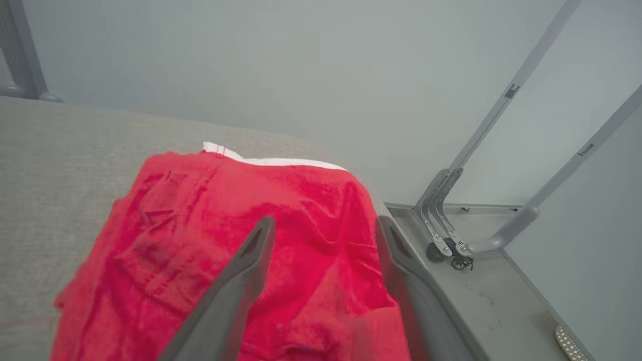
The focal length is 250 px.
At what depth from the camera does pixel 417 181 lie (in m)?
0.813

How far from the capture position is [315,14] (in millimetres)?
449

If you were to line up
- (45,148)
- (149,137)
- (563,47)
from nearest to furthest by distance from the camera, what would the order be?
(45,148) < (149,137) < (563,47)

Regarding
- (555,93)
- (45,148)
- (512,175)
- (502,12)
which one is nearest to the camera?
(45,148)

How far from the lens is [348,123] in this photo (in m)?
0.613

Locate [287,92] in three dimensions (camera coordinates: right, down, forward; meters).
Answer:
(-0.072, -0.233, 0.533)

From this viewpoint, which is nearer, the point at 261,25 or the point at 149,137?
the point at 149,137

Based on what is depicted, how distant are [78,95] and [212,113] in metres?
0.239

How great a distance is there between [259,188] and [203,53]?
0.443 m

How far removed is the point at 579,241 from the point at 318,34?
0.740 metres

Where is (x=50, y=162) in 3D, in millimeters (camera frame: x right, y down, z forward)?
(-177, -25, 155)

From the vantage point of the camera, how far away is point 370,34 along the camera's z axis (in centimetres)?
49.2

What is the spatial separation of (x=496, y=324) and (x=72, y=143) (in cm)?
91.6

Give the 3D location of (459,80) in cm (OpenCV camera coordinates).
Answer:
(34.0, -29.5, 59.8)

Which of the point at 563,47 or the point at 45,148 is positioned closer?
the point at 45,148

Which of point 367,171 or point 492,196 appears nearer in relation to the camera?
point 367,171

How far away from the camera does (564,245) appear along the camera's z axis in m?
0.579

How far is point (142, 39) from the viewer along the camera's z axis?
414 mm

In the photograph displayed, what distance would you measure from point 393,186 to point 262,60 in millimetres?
527

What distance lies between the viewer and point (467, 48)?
54.9 centimetres

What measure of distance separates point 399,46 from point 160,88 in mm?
491

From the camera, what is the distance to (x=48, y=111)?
20.1 cm

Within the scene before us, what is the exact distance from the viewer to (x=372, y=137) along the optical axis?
65.7cm
